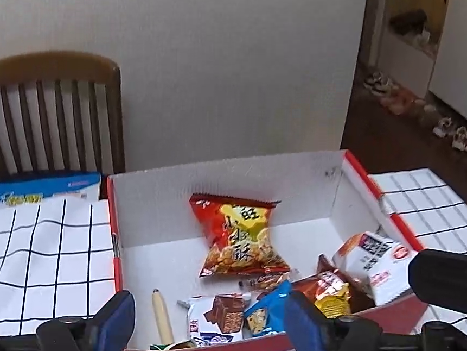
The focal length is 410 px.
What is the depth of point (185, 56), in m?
1.09
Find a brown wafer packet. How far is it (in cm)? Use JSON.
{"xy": [217, 312], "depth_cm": 37.8}
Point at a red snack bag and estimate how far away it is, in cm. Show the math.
Pixel: (239, 236)
Edges: (232, 197), (245, 275)
Apparent size = √((245 - 232)² + (275 - 197)²) = 79 px
True size ≈ 8.6 cm
Depth = focal length · true size / apparent size = 410 · 8.6 / 79 = 44.6 cm
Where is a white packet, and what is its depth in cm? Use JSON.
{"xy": [374, 261], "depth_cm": 33.0}
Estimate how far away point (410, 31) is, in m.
2.46
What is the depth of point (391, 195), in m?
0.56
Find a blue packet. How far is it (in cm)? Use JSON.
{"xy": [265, 312], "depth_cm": 35.9}
